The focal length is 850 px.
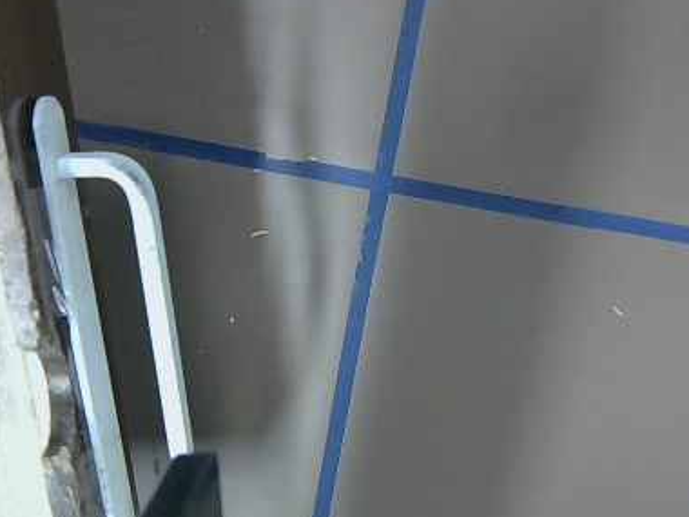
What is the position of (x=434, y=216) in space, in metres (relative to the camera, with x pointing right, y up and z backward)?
(0.049, 0.023, -0.461)

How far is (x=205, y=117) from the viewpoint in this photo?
45.3cm

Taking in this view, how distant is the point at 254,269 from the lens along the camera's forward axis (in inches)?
18.69

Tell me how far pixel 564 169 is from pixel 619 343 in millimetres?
108

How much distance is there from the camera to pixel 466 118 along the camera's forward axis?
445 mm

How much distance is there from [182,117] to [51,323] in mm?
173

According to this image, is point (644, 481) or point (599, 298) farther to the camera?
point (644, 481)

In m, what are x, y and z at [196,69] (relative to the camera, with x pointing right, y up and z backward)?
(-0.076, 0.097, -0.446)

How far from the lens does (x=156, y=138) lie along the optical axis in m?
0.457

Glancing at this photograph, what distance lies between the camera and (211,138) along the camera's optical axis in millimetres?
456

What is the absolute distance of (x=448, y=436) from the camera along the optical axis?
1.634 feet

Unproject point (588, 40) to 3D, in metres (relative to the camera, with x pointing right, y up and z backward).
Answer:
(0.126, 0.112, -0.430)

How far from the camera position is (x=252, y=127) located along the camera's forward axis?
45.3cm

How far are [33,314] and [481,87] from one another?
25.0cm

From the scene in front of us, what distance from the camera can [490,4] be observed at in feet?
1.404

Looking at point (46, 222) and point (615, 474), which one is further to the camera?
point (615, 474)

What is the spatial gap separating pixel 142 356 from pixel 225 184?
113 mm

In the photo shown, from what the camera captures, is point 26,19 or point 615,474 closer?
point 26,19

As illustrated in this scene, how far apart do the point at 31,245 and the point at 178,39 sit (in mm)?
180

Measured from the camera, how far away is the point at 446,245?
1.527ft

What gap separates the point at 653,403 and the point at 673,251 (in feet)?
0.306

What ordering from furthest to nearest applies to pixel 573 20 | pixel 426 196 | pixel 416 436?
pixel 416 436
pixel 426 196
pixel 573 20

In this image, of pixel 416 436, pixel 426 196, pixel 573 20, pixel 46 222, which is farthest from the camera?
pixel 416 436
